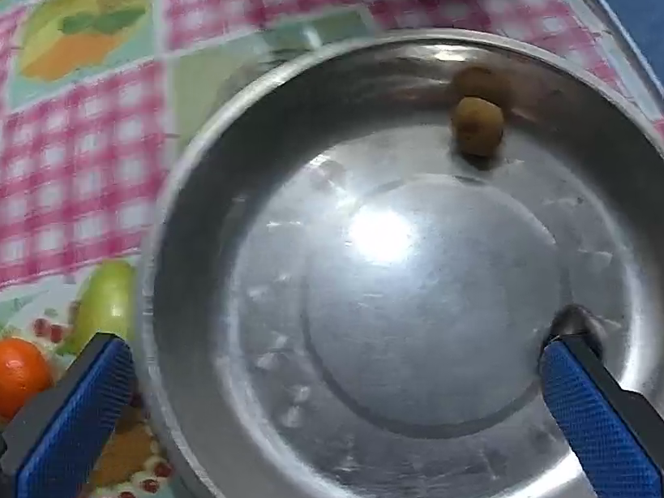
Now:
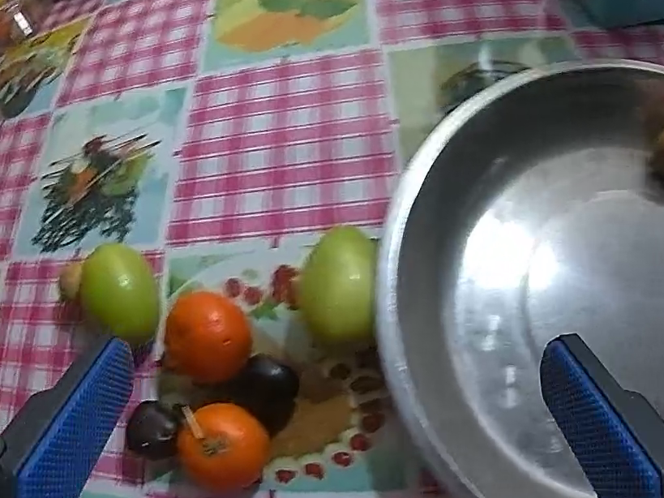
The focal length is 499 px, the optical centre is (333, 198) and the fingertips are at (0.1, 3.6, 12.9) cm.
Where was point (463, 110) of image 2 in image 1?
[222, 116]
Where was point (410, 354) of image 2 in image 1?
[171, 390]
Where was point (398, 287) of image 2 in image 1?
[154, 320]
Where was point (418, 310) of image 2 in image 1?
[183, 341]
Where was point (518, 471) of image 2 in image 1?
[311, 497]
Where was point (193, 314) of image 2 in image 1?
out of view
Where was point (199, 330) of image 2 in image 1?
[2, 377]
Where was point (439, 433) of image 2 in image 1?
[205, 468]
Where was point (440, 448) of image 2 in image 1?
[213, 489]
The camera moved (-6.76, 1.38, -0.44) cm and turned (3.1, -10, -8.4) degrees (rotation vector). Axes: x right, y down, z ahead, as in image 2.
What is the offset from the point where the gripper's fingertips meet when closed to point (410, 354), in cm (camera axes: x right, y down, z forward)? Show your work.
In image 1: (171, 390)
Lens distortion: too large to triangulate
Estimated depth ~ 17.5 cm
Right of the camera ~ 2.8 cm
Down from the camera ~ 5.7 cm
From the fingertips = (right, down, depth) - fingertips = (2.8, 5.7, 17.5) - (0.1, 3.6, 12.9) = (2.7, 2.1, 4.6) cm
Between the fingers? no
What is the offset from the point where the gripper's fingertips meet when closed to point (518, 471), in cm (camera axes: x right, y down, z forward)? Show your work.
In image 1: (311, 497)
Lens distortion: too large to triangulate
Estimated depth ~ 16.3 cm
Right of the camera ~ 7.2 cm
Down from the camera ~ 10.6 cm
From the fingertips = (right, down, depth) - fingertips = (7.2, 10.6, 16.3) - (0.1, 3.6, 12.9) = (7.1, 7.0, 3.4) cm
Between the fingers? no
